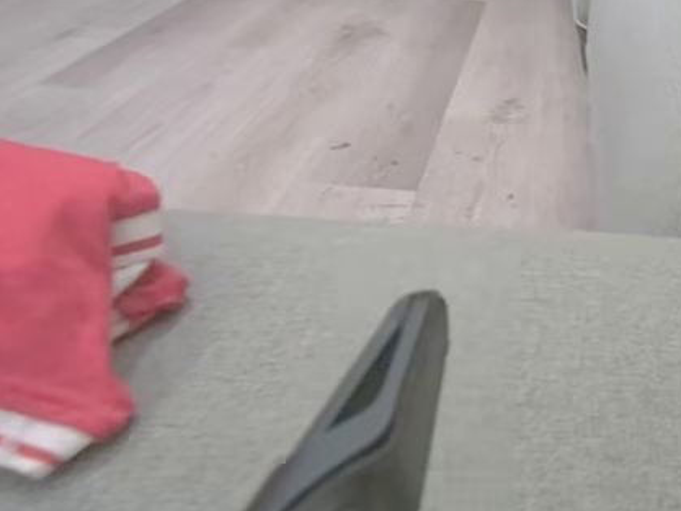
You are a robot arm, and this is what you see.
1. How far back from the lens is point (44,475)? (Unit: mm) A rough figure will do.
264
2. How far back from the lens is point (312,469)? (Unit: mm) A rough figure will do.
81
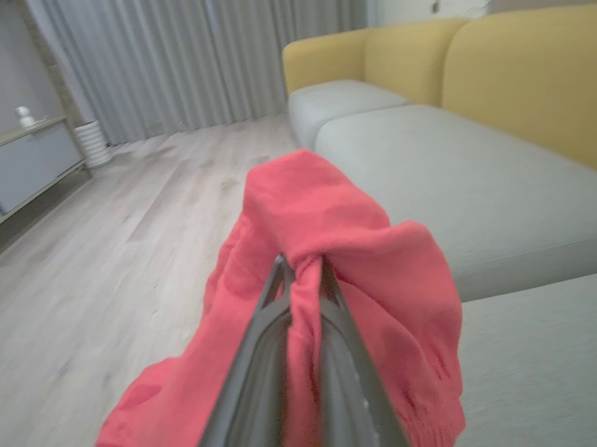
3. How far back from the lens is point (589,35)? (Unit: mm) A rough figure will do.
721
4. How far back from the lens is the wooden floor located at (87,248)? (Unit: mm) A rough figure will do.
1488
